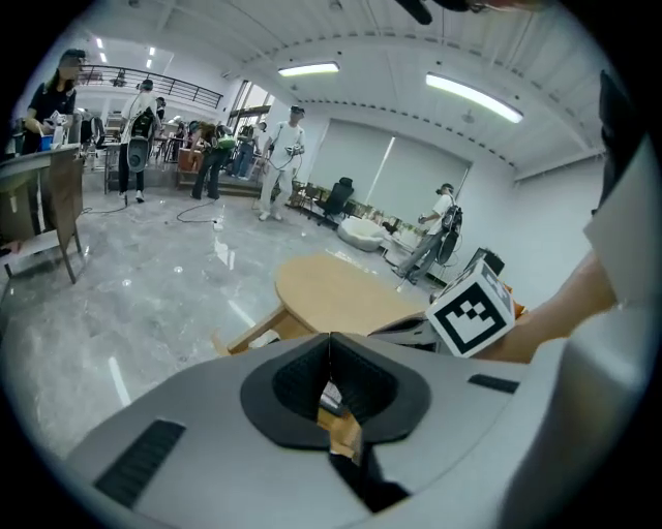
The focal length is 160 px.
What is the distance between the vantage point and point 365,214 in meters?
3.47

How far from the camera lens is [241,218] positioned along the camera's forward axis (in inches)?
77.14

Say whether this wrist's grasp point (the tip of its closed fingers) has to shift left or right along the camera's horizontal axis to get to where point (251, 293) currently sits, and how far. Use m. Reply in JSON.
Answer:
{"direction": "left", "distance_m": 0.507}

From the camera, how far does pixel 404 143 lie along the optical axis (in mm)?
2691

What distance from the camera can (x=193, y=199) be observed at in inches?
74.29

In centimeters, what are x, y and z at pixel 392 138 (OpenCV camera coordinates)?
(140.1, -263.8, 276.4)

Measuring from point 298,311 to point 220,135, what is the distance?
2774mm

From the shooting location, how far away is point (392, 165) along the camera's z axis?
2.94 metres

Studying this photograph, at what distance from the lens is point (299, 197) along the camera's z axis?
3.71 m

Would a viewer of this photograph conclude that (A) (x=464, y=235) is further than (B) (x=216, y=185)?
Yes

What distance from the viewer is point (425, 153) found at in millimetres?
2574

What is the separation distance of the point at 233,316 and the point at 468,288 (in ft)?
3.12

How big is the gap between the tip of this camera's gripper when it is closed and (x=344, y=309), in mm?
387

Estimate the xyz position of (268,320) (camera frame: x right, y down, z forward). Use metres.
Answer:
(-0.163, 0.168, 0.394)

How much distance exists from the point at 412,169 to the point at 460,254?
2.02 m

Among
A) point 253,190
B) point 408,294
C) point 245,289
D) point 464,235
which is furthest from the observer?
point 253,190

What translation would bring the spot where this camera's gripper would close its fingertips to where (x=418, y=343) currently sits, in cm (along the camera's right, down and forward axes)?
(9.3, 4.1, 3.9)

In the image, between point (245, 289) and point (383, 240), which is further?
point (383, 240)

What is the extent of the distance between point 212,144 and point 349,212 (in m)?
2.90

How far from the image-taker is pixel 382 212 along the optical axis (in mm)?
3291

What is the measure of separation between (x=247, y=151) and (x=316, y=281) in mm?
4327

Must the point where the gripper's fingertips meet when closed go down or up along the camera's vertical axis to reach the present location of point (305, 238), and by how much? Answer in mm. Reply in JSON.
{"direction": "up", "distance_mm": 362}

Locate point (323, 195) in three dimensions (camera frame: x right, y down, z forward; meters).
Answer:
(-0.128, -1.608, 3.763)

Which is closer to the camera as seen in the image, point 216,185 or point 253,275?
point 253,275

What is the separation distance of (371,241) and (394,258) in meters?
0.52

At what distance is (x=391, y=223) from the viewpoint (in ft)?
10.73

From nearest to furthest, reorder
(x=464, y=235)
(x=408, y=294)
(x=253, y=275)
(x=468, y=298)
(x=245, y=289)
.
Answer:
(x=468, y=298) < (x=245, y=289) < (x=253, y=275) < (x=408, y=294) < (x=464, y=235)
